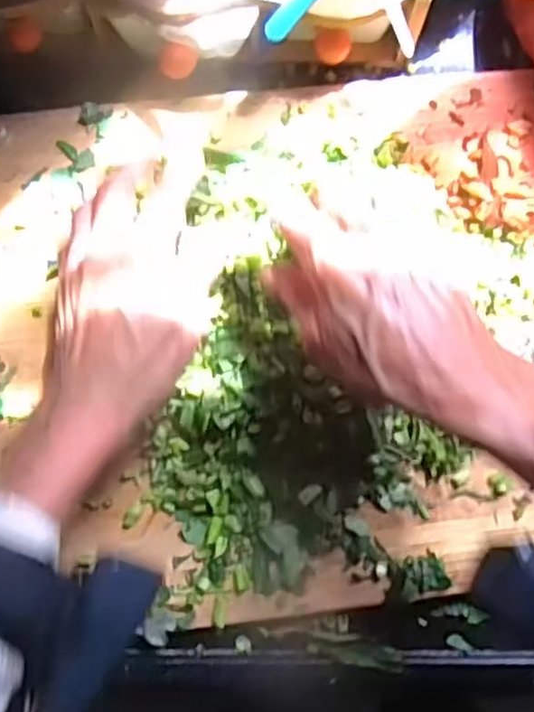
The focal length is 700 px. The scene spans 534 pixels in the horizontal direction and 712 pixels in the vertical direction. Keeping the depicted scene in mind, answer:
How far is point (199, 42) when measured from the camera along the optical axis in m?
0.421

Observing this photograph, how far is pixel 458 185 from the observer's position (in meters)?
0.451

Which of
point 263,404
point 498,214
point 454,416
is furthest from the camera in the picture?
point 498,214

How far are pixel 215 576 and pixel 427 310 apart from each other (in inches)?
8.13

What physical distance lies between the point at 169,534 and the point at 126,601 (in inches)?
4.21

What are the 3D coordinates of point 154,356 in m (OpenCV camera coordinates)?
(-0.052, 0.000, 0.329)

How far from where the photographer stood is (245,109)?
463 millimetres

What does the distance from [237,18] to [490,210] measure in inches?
7.91

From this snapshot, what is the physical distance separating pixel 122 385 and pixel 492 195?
275 millimetres

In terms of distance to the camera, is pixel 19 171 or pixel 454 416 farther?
pixel 19 171

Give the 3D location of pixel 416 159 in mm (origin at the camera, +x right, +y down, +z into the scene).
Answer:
(98, -129, 452)

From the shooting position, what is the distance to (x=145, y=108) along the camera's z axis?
46.0cm

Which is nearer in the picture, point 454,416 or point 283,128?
point 454,416

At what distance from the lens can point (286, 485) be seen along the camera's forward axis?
409 millimetres

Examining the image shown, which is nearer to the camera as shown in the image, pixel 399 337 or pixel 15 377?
pixel 399 337

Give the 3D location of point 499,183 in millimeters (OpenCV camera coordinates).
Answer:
(153, -114, 454)

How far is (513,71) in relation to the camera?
47.2cm

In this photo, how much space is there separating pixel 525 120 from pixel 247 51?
195 mm

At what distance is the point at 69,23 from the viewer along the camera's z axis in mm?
446

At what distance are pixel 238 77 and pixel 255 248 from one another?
14.7 centimetres

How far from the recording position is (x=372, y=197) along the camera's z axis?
1.429 ft

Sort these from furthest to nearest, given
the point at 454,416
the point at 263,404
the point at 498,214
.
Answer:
1. the point at 498,214
2. the point at 263,404
3. the point at 454,416

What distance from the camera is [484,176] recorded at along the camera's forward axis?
1.487 feet
